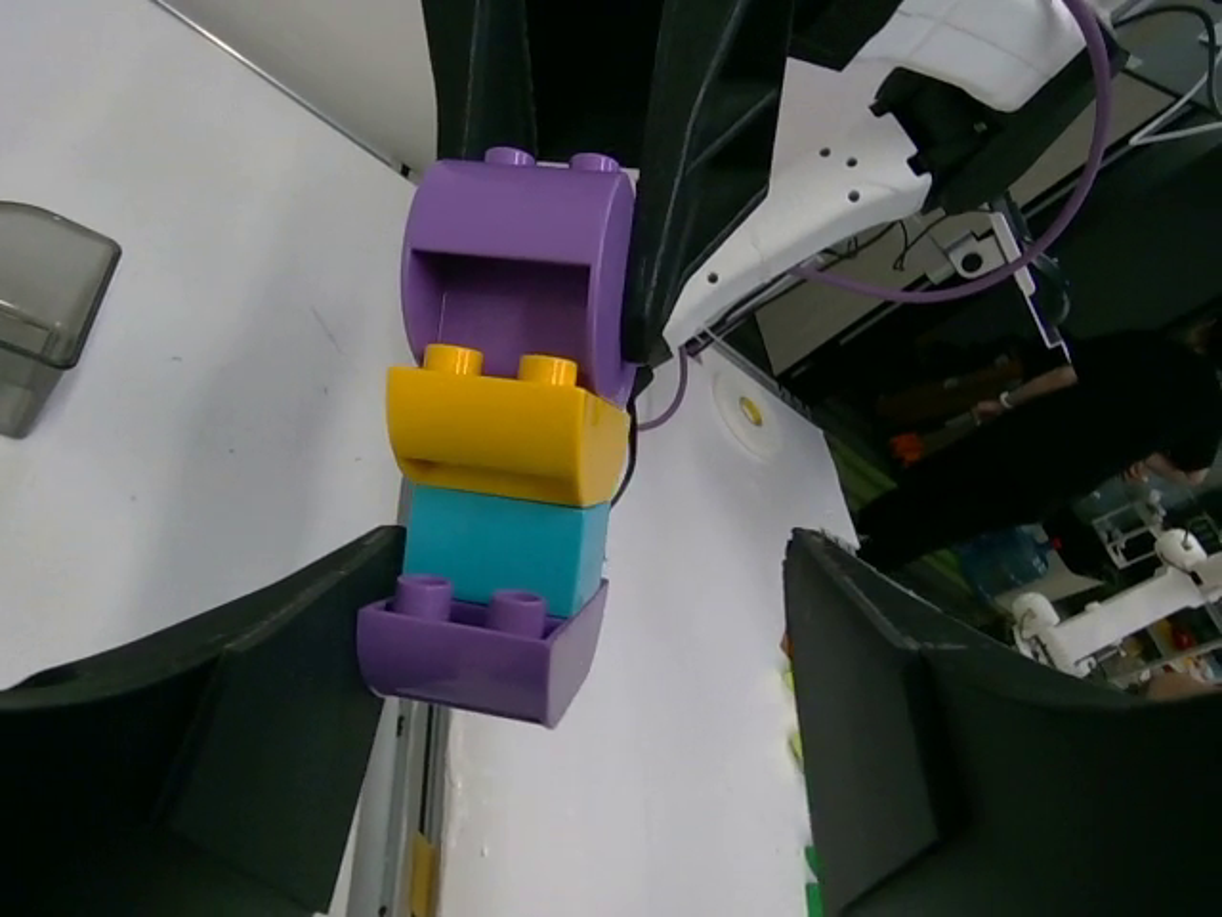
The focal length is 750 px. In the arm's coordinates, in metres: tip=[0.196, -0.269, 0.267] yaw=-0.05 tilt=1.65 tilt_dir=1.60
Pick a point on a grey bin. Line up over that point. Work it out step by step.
Grey bin: at (41, 306)
Going straight down, the gripper lands at: (153, 863)
Gap right in the image ≈ -0.146 m
Gap up in the image ≈ 0.188 m
Image right, in the arm's axes = (cos(yaw), sin(yaw)) = (cos(-0.05), sin(-0.05)) = (0.999, -0.050)
Image up, in the arm's axes = (-sin(yaw), cos(yaw)) = (0.050, 0.999)
Move = gap right · image right + gap up · image up = -0.146 · (0.999, -0.050) + 0.188 · (0.050, 0.999) = (-0.136, 0.195) m
Goal = tip + move = (0.196, -0.269) + (-0.136, 0.195) = (0.060, -0.074) m
Distance to move = √((-0.136)² + 0.195²) = 0.238 m
Already lined up (within 0.02 m)? 0.238 ≥ 0.02, so no
